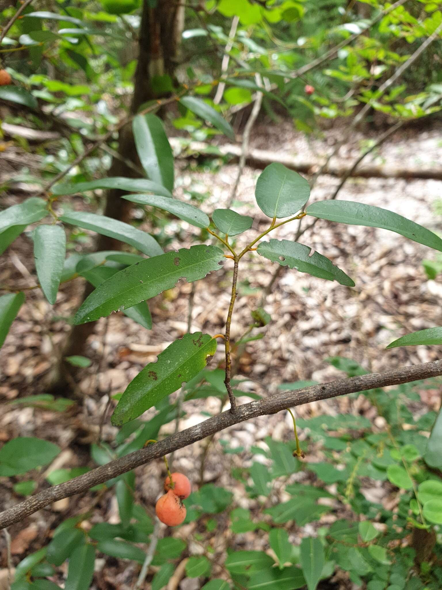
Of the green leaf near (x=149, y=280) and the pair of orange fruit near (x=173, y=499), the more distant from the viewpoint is the pair of orange fruit.
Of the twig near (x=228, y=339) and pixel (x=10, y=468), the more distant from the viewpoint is pixel (x=10, y=468).
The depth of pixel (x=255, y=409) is 0.169 metres.
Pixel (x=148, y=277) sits 0.169 metres from the camera.
